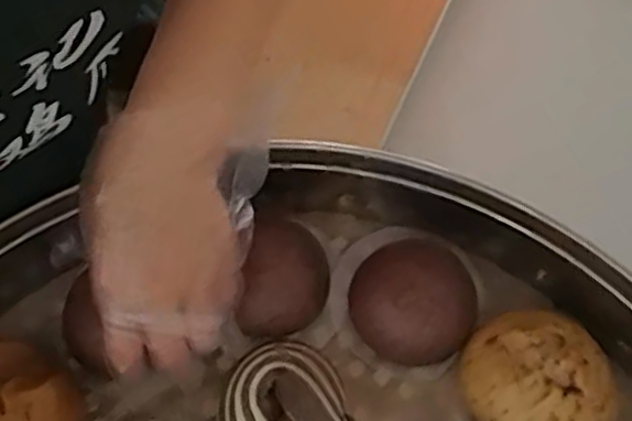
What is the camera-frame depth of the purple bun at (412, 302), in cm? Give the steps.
Edge pixels: (347, 302), (477, 302)
True span parallel to the image plane ~ 7.9 cm
Apparent span = 477 - 347 = 130 px
Focal length ~ 740 px
Distance from the camera = focal length * true span / apparent span = 740 * 7.9 / 130 = 45.0 cm
